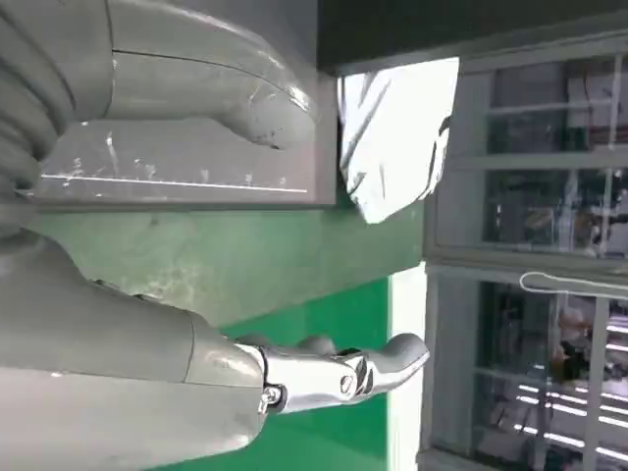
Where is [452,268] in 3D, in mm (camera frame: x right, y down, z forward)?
(792, 187, 2405)

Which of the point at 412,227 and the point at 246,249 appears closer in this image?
the point at 246,249

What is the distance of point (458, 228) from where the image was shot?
2.48 m

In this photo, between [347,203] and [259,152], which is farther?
[347,203]

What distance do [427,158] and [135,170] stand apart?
0.45m

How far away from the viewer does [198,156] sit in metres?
0.33

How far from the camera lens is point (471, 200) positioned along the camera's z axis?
2483 millimetres

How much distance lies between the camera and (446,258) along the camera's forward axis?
8.009 feet

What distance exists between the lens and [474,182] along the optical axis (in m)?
2.46

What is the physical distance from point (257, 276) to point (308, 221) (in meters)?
0.11

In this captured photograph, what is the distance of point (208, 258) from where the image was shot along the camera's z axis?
39.4cm

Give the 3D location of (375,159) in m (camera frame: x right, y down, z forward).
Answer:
(0.076, -0.094, 0.525)

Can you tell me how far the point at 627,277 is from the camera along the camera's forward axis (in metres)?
1.94

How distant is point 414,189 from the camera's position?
61.1 cm

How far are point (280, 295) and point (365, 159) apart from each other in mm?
196

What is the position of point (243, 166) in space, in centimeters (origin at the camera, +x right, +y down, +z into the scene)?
(-6.1, -6.1, 37.4)

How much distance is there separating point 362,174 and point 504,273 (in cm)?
198.1

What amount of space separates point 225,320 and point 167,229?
112 millimetres

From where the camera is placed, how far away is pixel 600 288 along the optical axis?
1.97 m

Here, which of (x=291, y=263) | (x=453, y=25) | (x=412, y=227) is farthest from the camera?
(x=412, y=227)

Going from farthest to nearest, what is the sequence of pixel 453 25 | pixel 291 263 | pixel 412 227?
1. pixel 412 227
2. pixel 291 263
3. pixel 453 25
